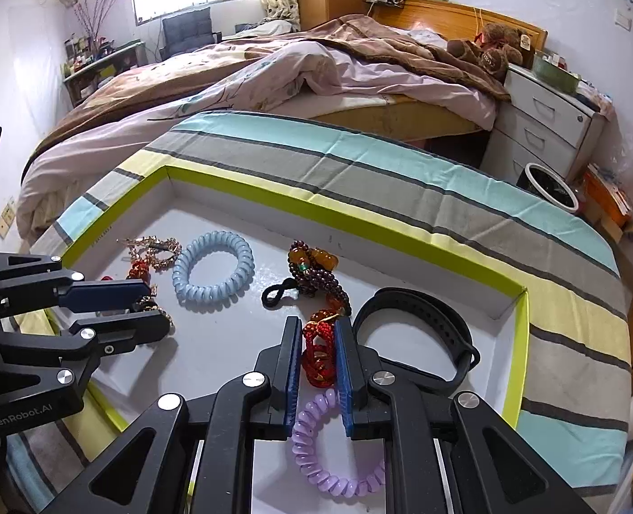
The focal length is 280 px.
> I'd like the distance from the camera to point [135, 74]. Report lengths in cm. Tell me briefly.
I'd say 105.5cm.
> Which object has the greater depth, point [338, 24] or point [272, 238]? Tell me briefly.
Point [338, 24] is the more distant one.
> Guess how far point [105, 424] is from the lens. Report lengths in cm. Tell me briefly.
Its depth is about 9.4cm.
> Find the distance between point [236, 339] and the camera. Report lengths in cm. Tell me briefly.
13.9cm from the camera.
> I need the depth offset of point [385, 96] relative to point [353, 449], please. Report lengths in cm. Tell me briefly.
Just about 61.2cm.
